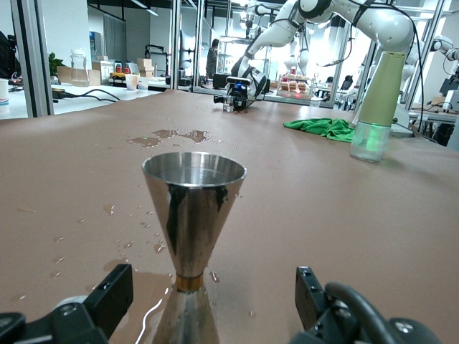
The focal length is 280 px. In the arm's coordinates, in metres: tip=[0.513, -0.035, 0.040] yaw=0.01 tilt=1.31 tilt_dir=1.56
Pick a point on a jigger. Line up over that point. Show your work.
Jigger: pixel (193, 186)
Spot straight below the gripper: (214, 280)
Gap right in the picture ≈ -0.010 m
Gap up in the picture ≈ -0.033 m, ignoring height (the point only appears above the landing spot because of the viewpoint)
Picture right, in the arm's axes = (cos(yaw), sin(yaw)) = (cos(0.01), sin(0.01)) = (1.000, 0.010)
Picture up, in the arm's axes = (-sin(yaw), cos(yaw)) = (-0.010, 1.000)
Move = gap right × picture right + gap up × picture up = -0.010 × (1.000, 0.010) + (-0.033) × (-0.010, 1.000) = (-0.010, -0.033) m
New position = tip + move = (0.513, -0.035) + (-0.010, -0.033) = (0.503, -0.068) m
Distance to move = √((-0.010)² + (-0.033)²) = 0.034 m
Lined up before moving (within 0.02 m)? 0.034 ≥ 0.02, so no
